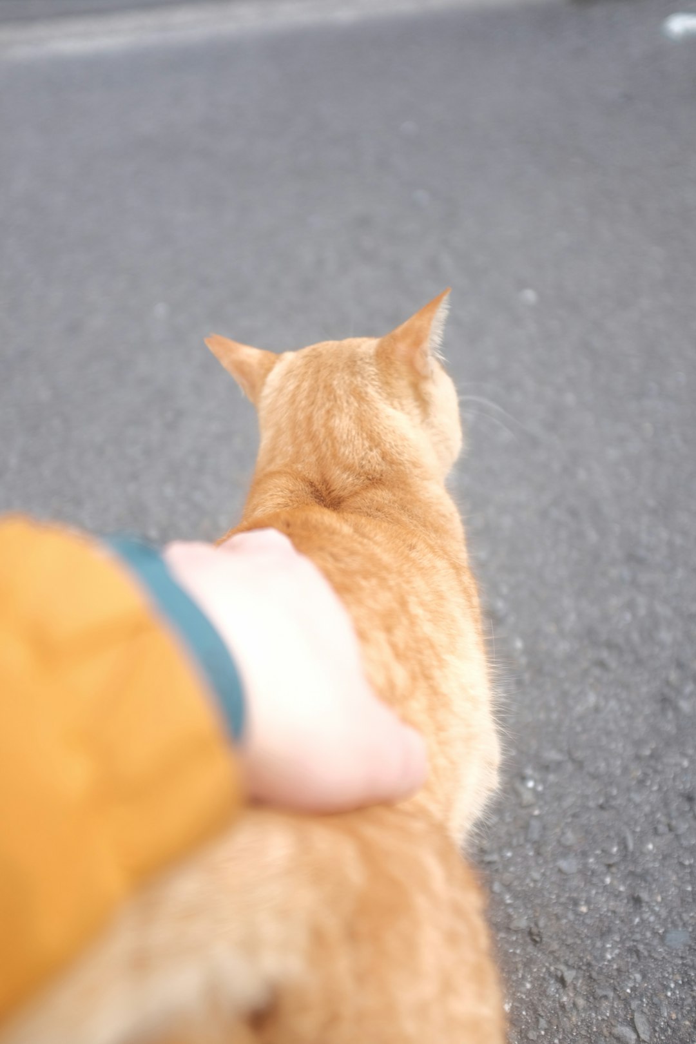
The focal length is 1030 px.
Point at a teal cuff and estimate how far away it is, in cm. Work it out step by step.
Position in the image: (187, 626)
Edge pixels: (128, 537), (243, 729)
Size in pixels = √((243 − 128)² + (729 − 537)²) = 224 px
Real size ≈ 8.0 cm
Distance from the camera = focal length × real size ÷ size in pixels = 1030 × 8.0 ÷ 224 = 36.8 cm
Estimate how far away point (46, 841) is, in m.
0.328
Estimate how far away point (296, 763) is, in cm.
38.2
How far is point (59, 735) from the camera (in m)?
0.336
